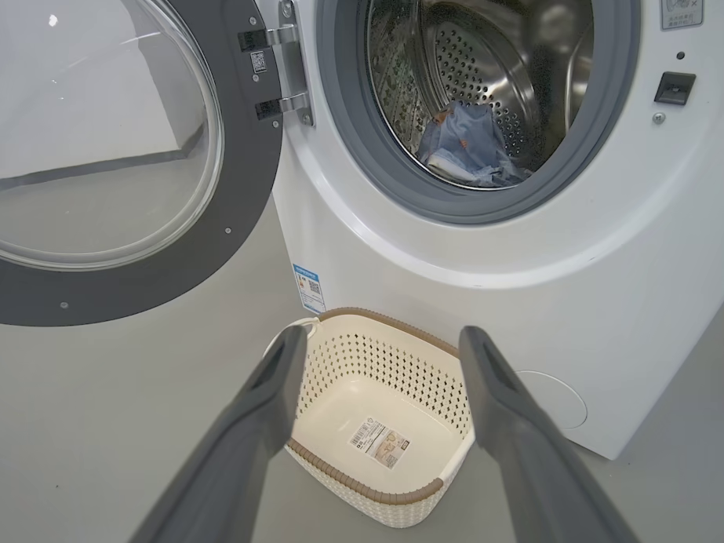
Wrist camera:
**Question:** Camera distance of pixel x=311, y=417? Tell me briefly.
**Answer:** Pixel x=311, y=417 sits 22.7 in from the camera.

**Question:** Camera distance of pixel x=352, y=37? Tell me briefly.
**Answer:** Pixel x=352, y=37 sits 17.1 in from the camera.

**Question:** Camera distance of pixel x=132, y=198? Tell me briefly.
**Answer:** Pixel x=132, y=198 sits 15.8 in from the camera.

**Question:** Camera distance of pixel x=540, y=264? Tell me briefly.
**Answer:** Pixel x=540, y=264 sits 15.6 in from the camera.

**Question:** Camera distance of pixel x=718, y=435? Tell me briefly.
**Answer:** Pixel x=718, y=435 sits 19.2 in from the camera.

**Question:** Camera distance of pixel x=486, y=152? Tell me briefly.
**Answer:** Pixel x=486, y=152 sits 19.3 in from the camera.

